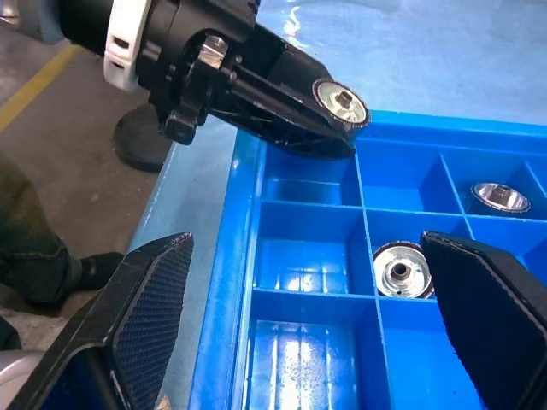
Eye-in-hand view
**Question:** If I'm looking through this camera, how far away is the surface at (x=82, y=20)?
[A] 130 millimeters
[B] 63 millimeters
[C] 271 millimeters
[D] 565 millimeters
**Answer:** [A]

**Question:** From the camera, how far is the surface at (x=112, y=228)?
[A] 1735 millimeters
[B] 3379 millimeters
[C] 891 millimeters
**Answer:** [C]

**Question:** Tell which is farther away: the surface at (x=355, y=127) or the surface at (x=505, y=149).
[A] the surface at (x=505, y=149)
[B] the surface at (x=355, y=127)
**Answer:** [A]

**Question:** is the surface at (x=427, y=204) further away than 300 millimeters from cam
[A] Yes
[B] No
**Answer:** [B]

**Question:** Along the viewing direction, how far away is the surface at (x=222, y=241)?
[A] 253 millimeters
[B] 149 millimeters
[C] 431 millimeters
**Answer:** [B]

**Question:** please estimate depth for the surface at (x=200, y=217)
[A] 356 millimeters
[B] 226 millimeters
**Answer:** [B]

**Question:** distance from the surface at (x=200, y=217) to the surface at (x=222, y=241)?
[A] 82 millimeters
[B] 38 millimeters
**Answer:** [A]

